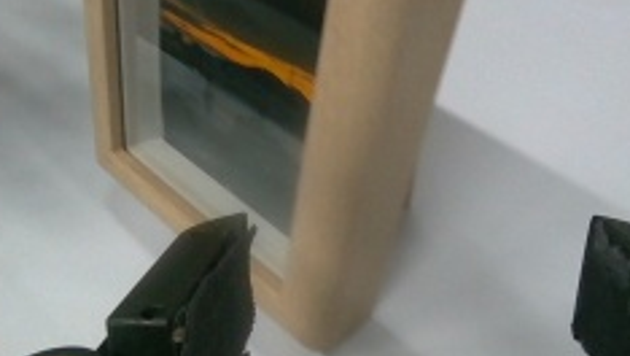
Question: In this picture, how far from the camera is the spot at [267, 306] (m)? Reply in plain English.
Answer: From where the picture was taken, the spot at [267, 306] is about 0.177 metres away.

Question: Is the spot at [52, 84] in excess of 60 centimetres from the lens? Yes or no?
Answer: no

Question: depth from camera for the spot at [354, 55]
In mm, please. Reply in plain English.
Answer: The camera is separated from the spot at [354, 55] by 128 millimetres.

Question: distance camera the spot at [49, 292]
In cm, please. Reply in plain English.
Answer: The z-distance from the camera to the spot at [49, 292] is 21.3 centimetres.

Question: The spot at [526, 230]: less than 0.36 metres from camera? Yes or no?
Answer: yes

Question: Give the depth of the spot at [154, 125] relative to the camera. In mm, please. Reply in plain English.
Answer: The camera sees the spot at [154, 125] at a depth of 207 millimetres.

